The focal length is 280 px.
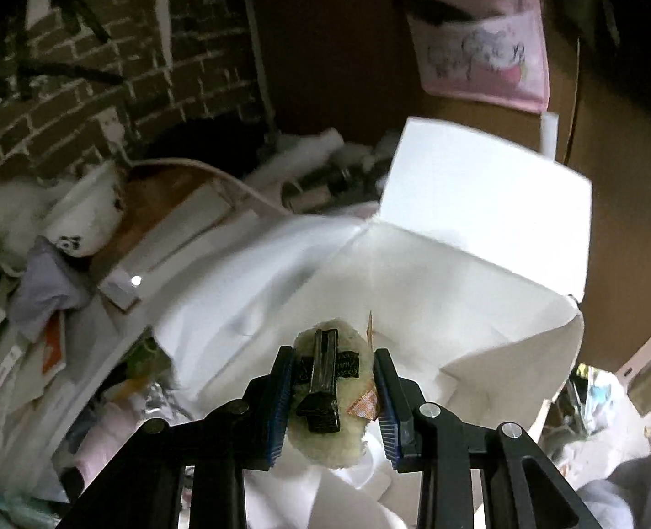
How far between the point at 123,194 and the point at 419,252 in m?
0.285

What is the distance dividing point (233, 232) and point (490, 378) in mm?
273

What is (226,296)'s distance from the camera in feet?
0.497

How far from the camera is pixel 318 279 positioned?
0.156 m

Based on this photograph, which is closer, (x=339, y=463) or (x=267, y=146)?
(x=339, y=463)

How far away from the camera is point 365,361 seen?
4.09 inches

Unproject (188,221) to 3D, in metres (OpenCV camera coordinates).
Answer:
(-0.129, -0.042, 0.242)

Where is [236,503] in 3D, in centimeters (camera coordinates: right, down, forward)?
(-1.9, 4.8, 4.0)

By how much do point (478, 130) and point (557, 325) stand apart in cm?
32.2

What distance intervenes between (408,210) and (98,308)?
0.990ft

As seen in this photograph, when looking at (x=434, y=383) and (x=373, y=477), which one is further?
(x=434, y=383)

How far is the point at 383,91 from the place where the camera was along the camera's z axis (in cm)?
39.0

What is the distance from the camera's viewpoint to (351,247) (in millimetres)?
170

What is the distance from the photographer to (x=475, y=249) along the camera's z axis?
14.4 centimetres

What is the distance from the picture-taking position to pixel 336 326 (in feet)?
0.398

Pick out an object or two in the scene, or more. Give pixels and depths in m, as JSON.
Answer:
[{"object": "box", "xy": [430, 293], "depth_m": 0.186}, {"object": "fluffy yellow hair clip", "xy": [330, 396], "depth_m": 0.082}]

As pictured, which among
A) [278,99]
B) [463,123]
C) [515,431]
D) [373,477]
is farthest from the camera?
[278,99]

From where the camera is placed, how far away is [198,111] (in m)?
0.492
